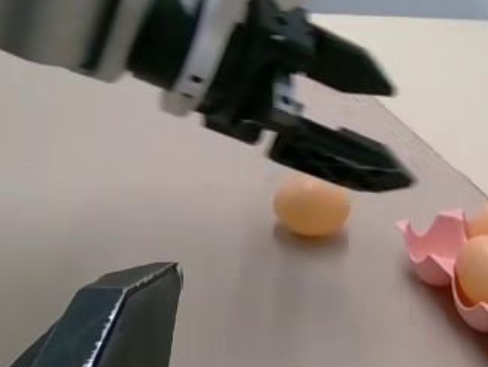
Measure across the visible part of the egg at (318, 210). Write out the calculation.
Real size ≈ 4.7 cm
Edges: (275, 196), (346, 220)
Apparent size = √((346 - 275)² + (220 - 196)²) = 75 px
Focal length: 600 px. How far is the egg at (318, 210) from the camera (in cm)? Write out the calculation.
Depth = focal length · real size / apparent size = 600 · 4.7 / 75 = 37.6 cm
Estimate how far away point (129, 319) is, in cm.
7.4
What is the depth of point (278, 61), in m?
0.260
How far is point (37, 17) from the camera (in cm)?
23.2
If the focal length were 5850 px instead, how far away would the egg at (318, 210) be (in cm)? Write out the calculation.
Depth = focal length · real size / apparent size = 5850 · 4.7 / 75 = 366.6 cm
